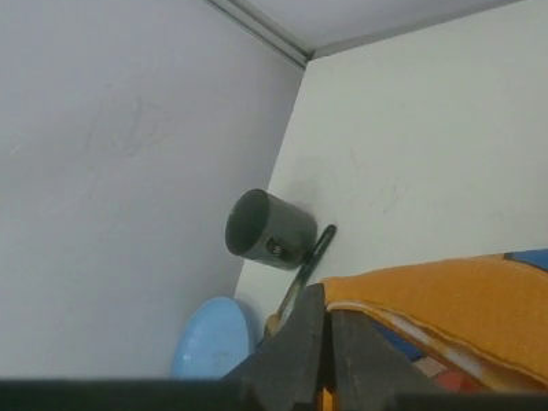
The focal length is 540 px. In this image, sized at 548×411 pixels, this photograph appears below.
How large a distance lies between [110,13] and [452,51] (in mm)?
452

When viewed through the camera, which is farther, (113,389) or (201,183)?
(201,183)

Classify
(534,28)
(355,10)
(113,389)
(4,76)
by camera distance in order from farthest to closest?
(355,10), (4,76), (534,28), (113,389)

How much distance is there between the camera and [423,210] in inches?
22.88

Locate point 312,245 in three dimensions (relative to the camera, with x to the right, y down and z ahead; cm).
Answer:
(5.1, 5.2, 69.3)

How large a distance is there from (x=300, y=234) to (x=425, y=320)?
1.773 feet

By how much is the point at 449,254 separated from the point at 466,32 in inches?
11.07

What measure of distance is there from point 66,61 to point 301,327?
2.315 ft

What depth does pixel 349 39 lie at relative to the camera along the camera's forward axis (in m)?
0.823

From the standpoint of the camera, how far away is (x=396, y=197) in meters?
0.620

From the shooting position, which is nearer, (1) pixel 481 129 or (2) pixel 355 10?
(1) pixel 481 129

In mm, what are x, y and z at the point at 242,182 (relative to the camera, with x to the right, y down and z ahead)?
(-50, -37, 886)

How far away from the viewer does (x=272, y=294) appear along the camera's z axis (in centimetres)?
73.2

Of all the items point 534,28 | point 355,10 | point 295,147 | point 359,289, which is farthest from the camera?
point 295,147

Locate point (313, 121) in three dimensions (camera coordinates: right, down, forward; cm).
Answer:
(6.1, -12.5, 81.1)

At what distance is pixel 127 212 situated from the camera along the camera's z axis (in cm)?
78.0

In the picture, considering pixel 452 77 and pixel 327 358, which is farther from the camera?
pixel 452 77

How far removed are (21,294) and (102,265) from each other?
0.344ft

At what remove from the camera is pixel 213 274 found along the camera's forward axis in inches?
33.99

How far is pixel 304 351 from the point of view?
0.093m

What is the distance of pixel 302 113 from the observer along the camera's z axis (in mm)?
839

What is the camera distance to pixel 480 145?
55.3 centimetres

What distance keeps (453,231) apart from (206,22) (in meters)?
0.508
